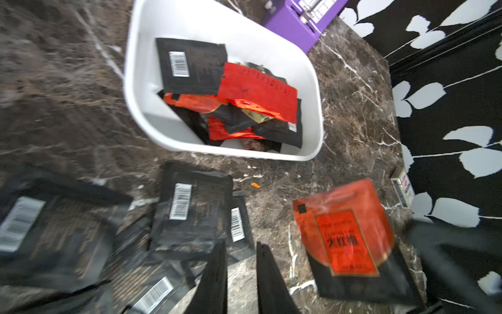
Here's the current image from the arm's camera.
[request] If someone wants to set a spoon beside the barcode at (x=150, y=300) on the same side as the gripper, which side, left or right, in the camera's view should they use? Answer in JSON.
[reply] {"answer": "right"}
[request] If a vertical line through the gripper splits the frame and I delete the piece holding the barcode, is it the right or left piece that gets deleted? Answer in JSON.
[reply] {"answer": "left"}
